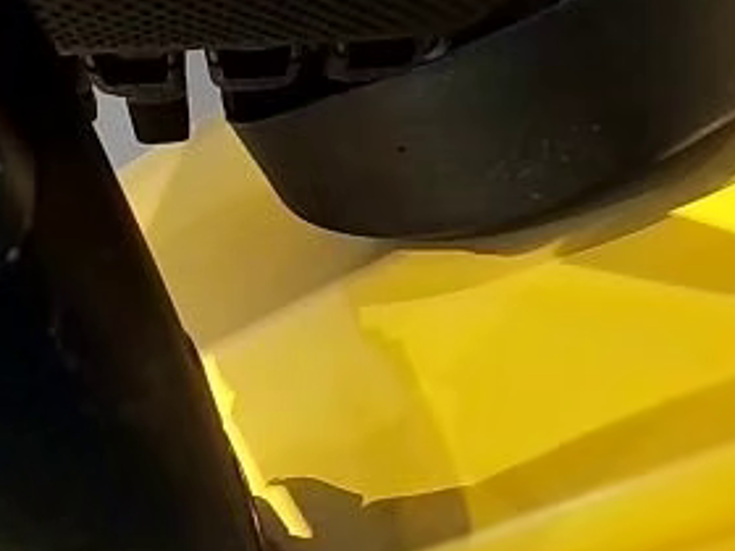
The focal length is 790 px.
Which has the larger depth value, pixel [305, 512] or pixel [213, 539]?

pixel [305, 512]

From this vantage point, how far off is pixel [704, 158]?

approximately 0.131 m

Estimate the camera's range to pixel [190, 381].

approximately 0.068 m

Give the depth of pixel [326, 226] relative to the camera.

approximately 0.162 m

